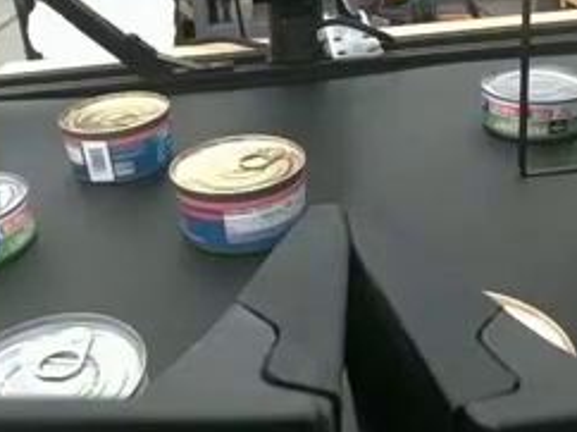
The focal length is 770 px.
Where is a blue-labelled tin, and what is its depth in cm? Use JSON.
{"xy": [115, 125], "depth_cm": 57.2}
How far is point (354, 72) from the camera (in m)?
0.750
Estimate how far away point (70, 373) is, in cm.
32.3
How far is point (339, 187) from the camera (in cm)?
53.4
